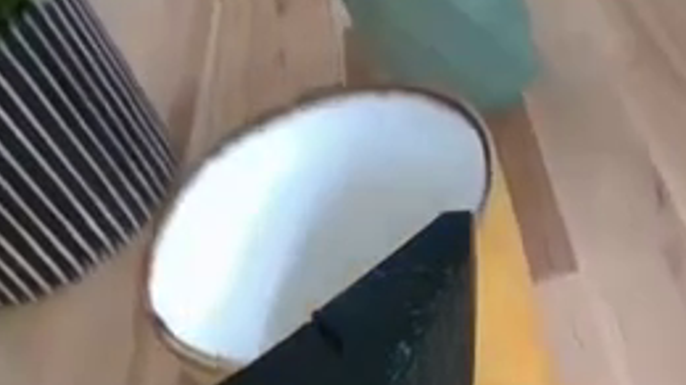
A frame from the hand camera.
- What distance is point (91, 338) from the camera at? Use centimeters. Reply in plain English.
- The range from the camera to point (91, 338) is 40.0 cm.
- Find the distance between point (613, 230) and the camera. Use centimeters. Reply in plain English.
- Looking through the camera, point (613, 230) is about 32.7 cm away.
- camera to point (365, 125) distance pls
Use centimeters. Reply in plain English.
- In camera coordinates, point (365, 125) has a depth of 25.0 cm.
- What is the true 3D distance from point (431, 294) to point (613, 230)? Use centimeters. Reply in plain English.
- The segment joining point (431, 294) and point (613, 230) has a length of 26.5 cm.
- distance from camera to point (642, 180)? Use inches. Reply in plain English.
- From the viewpoint of this photo, point (642, 180) is 13.4 in away.
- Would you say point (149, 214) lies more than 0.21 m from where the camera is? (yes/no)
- Yes
